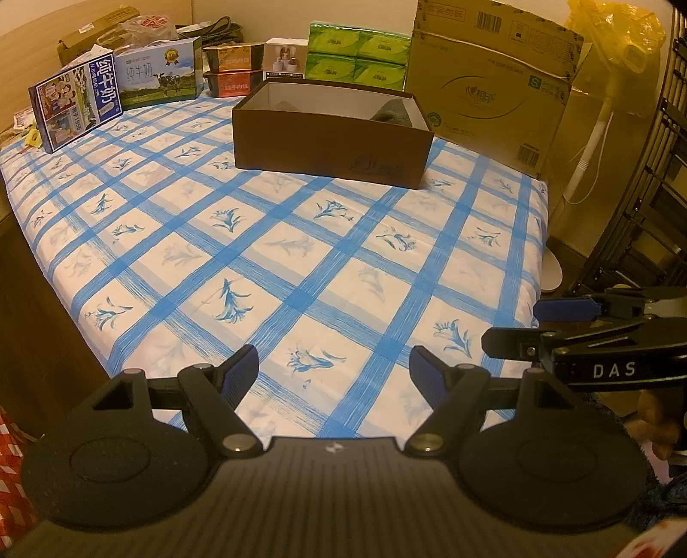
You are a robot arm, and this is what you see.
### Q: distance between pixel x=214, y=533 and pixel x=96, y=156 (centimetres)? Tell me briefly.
Straight-line distance, pixel x=214, y=533 to pixel x=96, y=156: 83.9cm.

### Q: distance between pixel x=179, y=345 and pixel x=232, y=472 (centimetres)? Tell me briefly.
Straight-line distance, pixel x=179, y=345 to pixel x=232, y=472: 29.7cm.

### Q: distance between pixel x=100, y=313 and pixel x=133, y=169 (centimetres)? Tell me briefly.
Straight-line distance, pixel x=100, y=313 to pixel x=133, y=169: 36.4cm.

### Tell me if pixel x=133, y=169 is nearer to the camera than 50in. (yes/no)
yes

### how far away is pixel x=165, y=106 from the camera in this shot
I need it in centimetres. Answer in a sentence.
In this image, the depth of pixel x=165, y=106 is roughly 79.9cm.

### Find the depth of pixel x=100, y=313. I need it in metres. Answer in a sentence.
From the viewpoint of this photo, pixel x=100, y=313 is 0.316m away.

